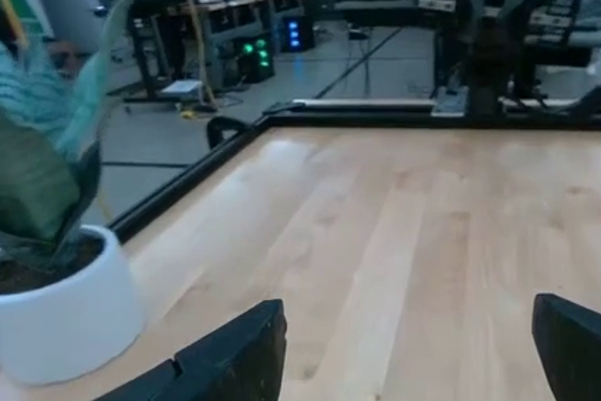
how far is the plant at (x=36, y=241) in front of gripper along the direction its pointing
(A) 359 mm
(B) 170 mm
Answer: (B) 170 mm
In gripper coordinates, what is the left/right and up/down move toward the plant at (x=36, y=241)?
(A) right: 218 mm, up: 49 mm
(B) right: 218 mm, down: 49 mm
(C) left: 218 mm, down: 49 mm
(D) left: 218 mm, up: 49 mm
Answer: (C) left: 218 mm, down: 49 mm
